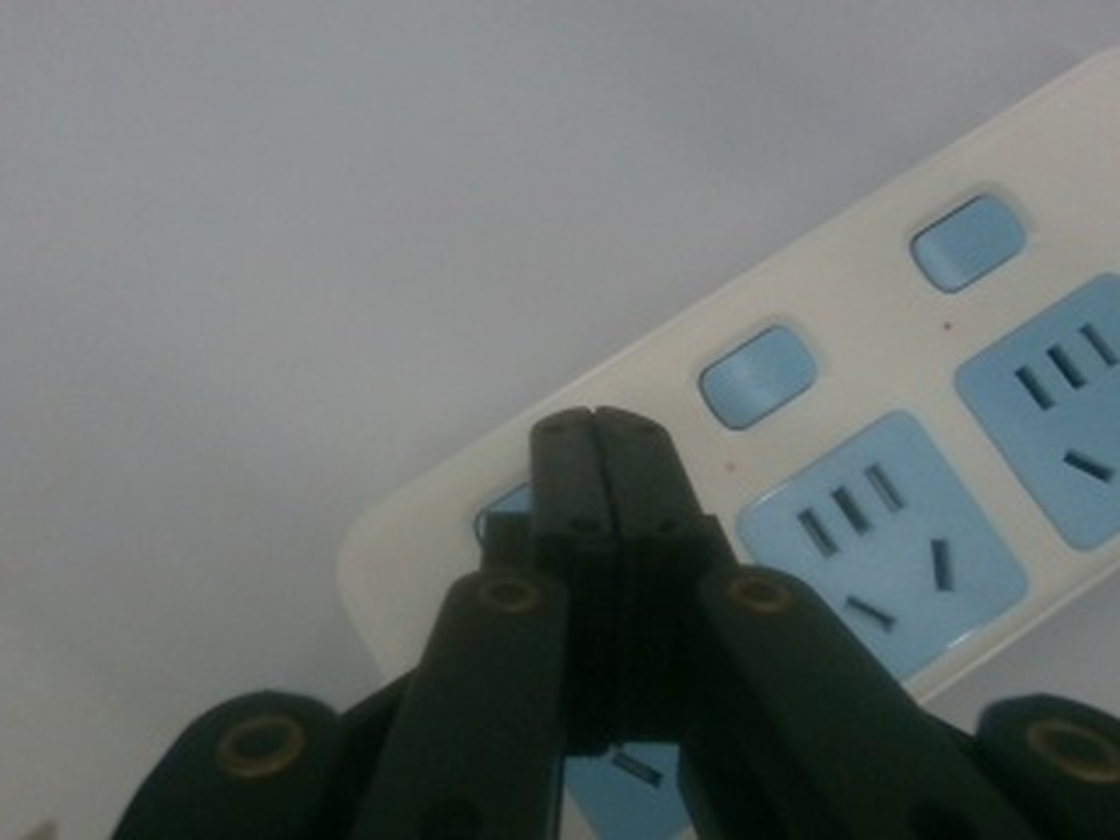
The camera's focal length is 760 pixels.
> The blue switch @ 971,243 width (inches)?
0.5 in, roughly.
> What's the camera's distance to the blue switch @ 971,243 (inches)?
Roughly 4.9 in.
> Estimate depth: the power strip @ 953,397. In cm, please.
Approximately 12.0 cm.
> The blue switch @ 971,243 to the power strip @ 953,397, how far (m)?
Looks like 0.026 m.
